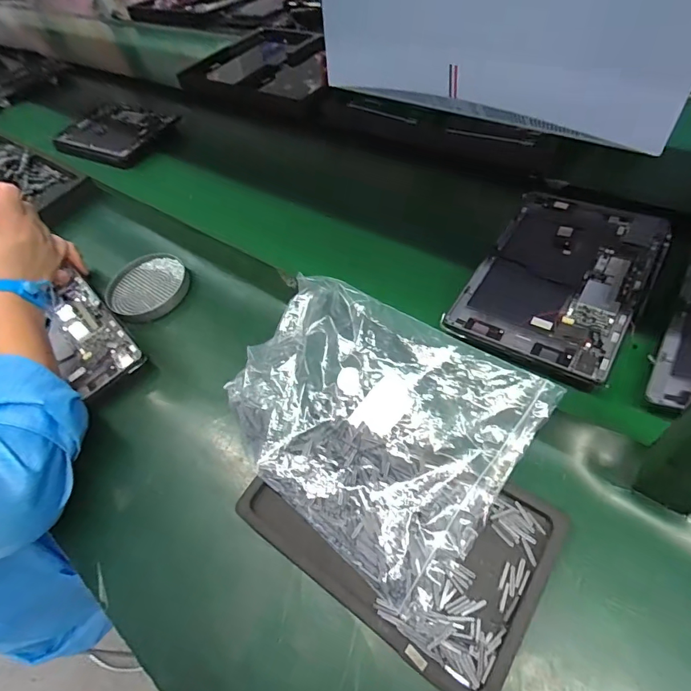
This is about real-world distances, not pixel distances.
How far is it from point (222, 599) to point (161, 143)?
2.828 ft

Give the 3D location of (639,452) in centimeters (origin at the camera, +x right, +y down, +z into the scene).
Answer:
(25.1, 9.2, 36.4)

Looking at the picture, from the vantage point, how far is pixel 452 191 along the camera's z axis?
1.009 metres

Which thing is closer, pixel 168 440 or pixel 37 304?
pixel 168 440

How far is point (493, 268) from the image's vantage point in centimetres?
50.7

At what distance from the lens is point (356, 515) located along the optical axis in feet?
1.180

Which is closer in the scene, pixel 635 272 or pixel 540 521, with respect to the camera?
pixel 540 521

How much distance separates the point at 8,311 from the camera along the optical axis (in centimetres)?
46.7

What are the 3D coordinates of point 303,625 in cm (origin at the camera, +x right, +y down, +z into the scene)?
(-3.5, 22.8, 34.8)

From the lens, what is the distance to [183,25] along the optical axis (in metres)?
1.678

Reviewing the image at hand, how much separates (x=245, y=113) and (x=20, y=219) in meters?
0.582

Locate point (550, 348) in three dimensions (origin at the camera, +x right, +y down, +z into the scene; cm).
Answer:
(20.8, 0.3, 43.3)

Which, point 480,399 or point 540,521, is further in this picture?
point 480,399

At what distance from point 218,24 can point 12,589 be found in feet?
4.727

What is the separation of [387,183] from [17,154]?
0.774 meters

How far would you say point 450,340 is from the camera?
0.426 m

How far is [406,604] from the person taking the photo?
0.331m

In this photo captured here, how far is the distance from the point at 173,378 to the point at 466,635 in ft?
1.297

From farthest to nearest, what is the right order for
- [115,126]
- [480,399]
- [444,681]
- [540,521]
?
1. [115,126]
2. [480,399]
3. [540,521]
4. [444,681]

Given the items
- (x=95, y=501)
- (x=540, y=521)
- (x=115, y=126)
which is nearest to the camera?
(x=540, y=521)

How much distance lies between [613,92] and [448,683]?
0.738m

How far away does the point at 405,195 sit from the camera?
3.391 feet

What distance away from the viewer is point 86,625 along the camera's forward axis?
69.8 centimetres
